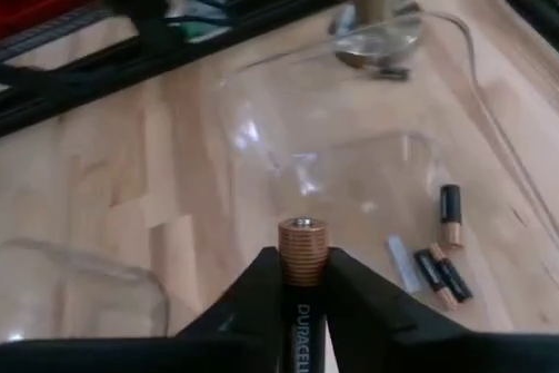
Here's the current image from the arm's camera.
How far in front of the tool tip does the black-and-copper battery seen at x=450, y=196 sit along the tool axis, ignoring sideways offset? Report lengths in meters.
Roughly 0.167 m.
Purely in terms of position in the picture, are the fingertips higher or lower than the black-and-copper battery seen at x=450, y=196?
Lower.
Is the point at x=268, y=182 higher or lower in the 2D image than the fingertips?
Higher.
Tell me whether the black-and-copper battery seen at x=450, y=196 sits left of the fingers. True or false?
False.
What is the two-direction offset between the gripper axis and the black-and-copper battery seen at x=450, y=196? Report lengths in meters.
Right: 0.127 m, down: 0.039 m.
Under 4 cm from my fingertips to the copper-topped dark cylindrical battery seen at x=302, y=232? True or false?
True.
